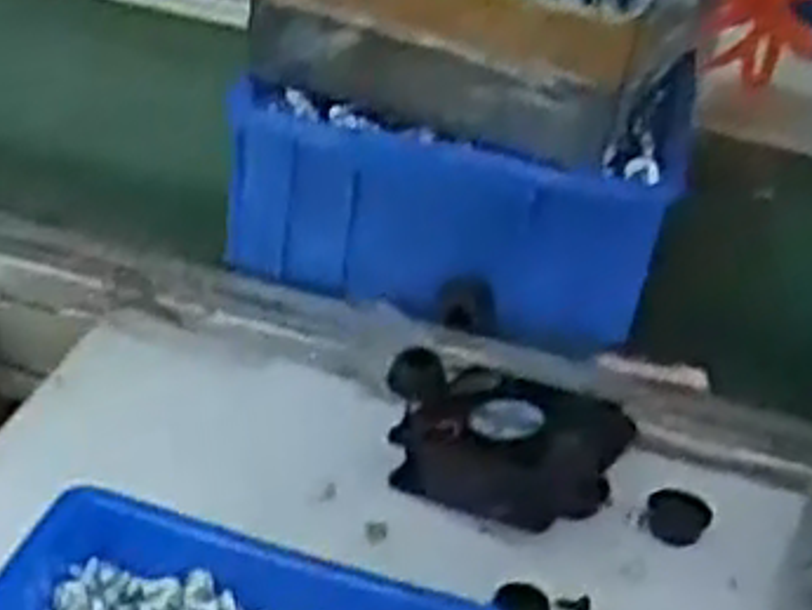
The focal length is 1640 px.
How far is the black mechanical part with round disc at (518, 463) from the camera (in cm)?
64.5
